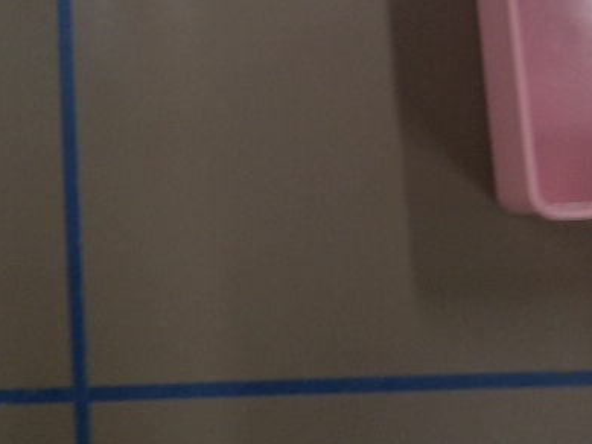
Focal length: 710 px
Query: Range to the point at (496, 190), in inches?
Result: Around 17.0 inches
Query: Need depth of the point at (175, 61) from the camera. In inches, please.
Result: Around 17.8 inches
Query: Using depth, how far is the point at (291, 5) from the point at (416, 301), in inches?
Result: Around 8.0 inches
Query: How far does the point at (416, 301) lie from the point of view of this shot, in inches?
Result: Around 17.3 inches
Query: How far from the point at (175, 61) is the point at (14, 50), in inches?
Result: Around 4.3 inches
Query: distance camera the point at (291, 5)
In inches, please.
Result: Around 17.5 inches
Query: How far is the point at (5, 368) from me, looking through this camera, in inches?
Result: Around 18.2 inches
